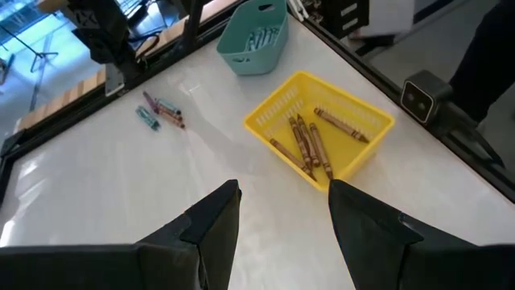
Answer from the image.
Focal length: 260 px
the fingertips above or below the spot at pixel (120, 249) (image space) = above
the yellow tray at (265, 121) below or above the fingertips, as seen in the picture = above
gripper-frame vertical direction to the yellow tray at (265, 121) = down
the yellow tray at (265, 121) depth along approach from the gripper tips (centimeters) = 25.9
